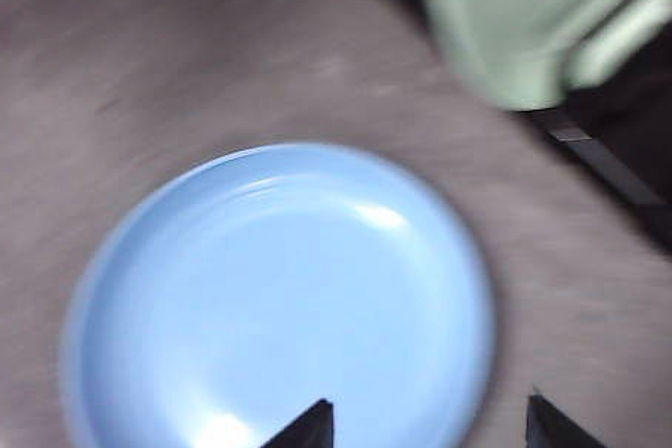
Prompt: What is the depth gap between the gripper fingertips and the blue plate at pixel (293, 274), along the approach direction only?
Response: 8.8 in

Prompt: does the gripper need to shift right to line up with the blue plate
Write 1 for yes and 0 for no.
Response: 0

